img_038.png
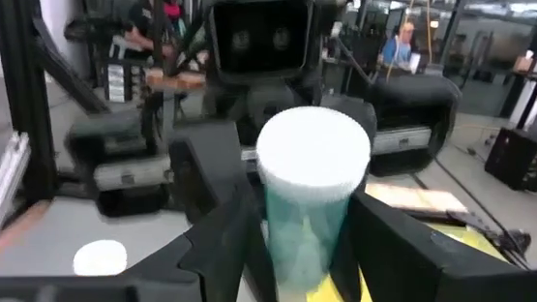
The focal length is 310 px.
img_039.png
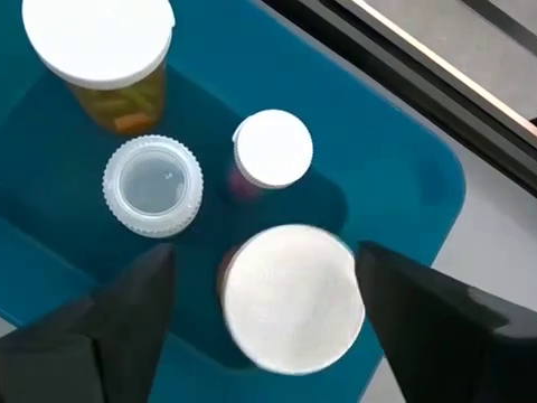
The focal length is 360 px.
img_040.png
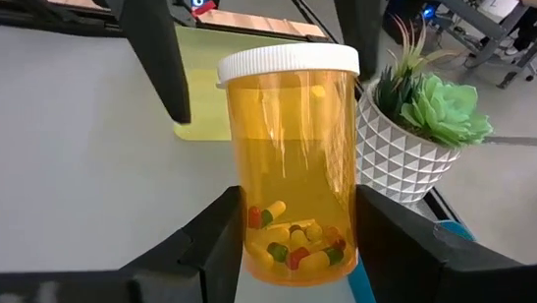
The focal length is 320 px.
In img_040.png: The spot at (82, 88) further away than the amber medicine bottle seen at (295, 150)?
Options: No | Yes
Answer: Yes
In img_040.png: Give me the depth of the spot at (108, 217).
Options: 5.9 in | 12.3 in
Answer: 12.3 in
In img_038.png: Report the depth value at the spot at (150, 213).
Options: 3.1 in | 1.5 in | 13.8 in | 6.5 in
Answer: 6.5 in
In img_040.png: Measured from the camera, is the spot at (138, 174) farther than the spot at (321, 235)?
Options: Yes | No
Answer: Yes
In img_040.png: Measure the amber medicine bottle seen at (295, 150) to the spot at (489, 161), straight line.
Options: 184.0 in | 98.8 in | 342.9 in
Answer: 98.8 in
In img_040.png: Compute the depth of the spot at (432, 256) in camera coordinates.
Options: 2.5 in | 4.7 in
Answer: 2.5 in
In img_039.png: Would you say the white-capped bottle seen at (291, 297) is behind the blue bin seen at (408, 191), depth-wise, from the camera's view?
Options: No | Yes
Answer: No
